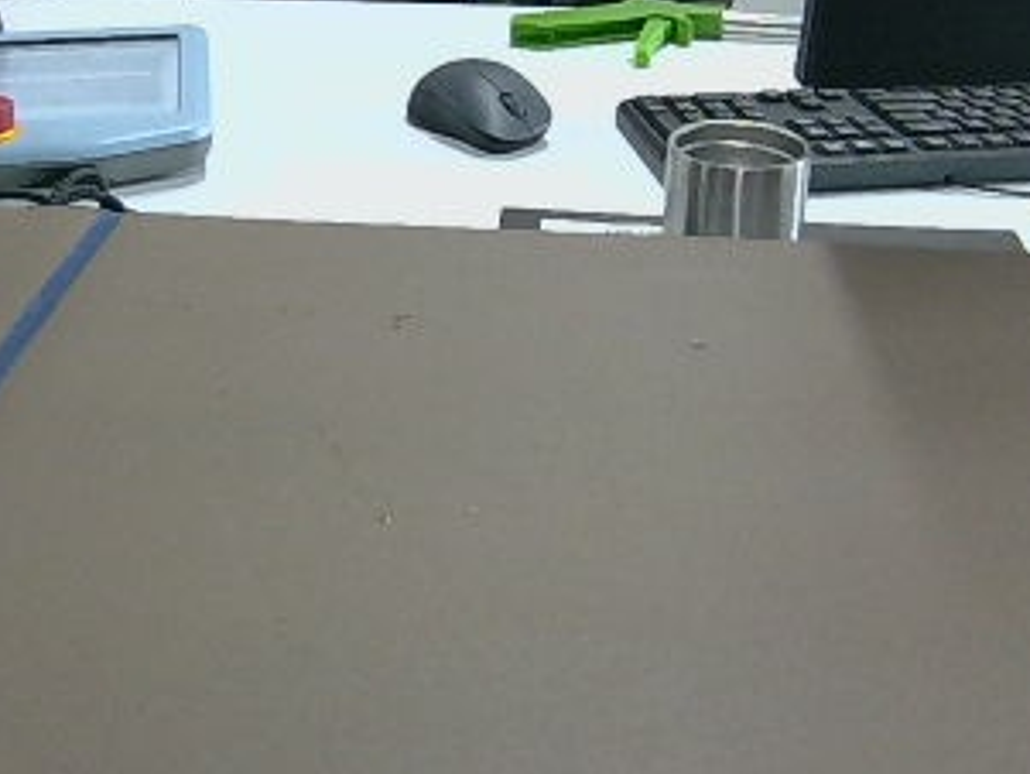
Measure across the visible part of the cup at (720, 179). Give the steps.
True size ≈ 5.7 cm
Edge pixels: (665, 179), (809, 179)
Size in pixels = 809 − 665 = 144 px
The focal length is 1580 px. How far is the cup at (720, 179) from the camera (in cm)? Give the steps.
Distance from the camera = focal length × true size / size in pixels = 1580 × 5.7 / 144 = 62.5 cm
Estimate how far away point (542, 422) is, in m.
0.476
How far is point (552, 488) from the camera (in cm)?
44.2
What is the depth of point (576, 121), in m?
1.020
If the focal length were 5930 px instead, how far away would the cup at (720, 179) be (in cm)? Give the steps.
Distance from the camera = focal length × true size / size in pixels = 5930 × 5.7 / 144 = 234.7 cm
